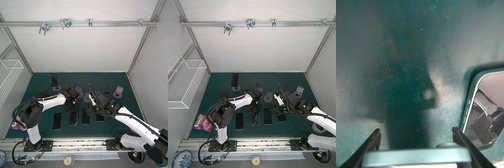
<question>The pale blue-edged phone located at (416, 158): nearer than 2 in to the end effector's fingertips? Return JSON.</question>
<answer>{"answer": true}</answer>
